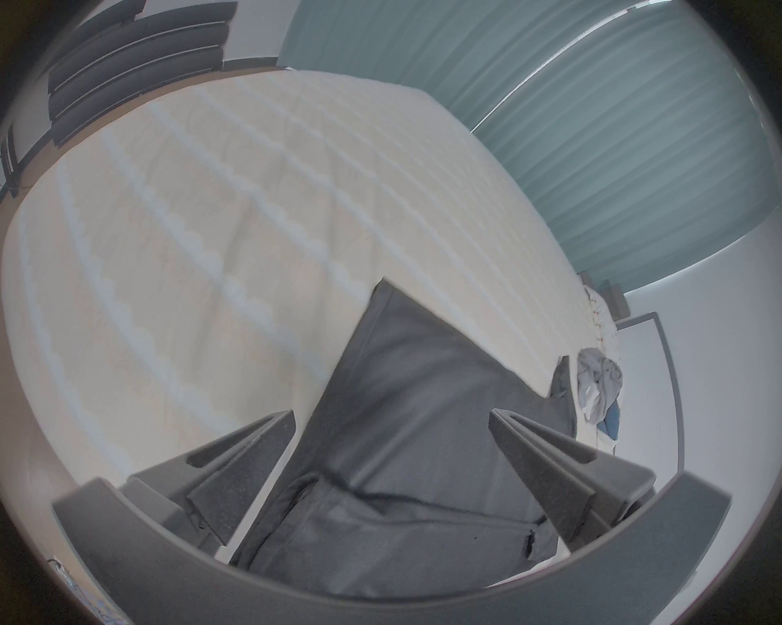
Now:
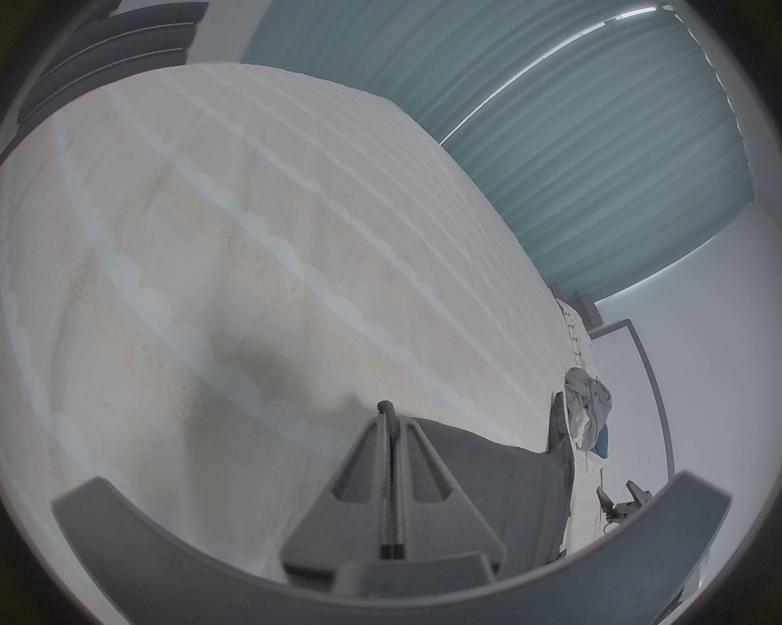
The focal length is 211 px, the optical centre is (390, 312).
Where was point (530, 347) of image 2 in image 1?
[539, 310]
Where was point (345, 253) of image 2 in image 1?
[393, 216]
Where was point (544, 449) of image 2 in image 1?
[545, 396]
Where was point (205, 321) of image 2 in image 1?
[322, 239]
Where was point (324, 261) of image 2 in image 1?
[381, 219]
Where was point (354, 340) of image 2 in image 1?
[398, 262]
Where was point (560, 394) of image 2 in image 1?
[566, 358]
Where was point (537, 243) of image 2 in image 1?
[567, 229]
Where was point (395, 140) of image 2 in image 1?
[427, 134]
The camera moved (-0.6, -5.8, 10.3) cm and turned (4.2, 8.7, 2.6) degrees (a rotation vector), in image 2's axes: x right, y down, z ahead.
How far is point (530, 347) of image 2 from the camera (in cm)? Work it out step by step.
Same point in image 1: (539, 310)
Lens distortion: too large to triangulate
Depth ≈ 38.5 cm
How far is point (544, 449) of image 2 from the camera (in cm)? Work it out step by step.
Same point in image 1: (545, 396)
Lens distortion: too large to triangulate
Depth ≈ 27.1 cm
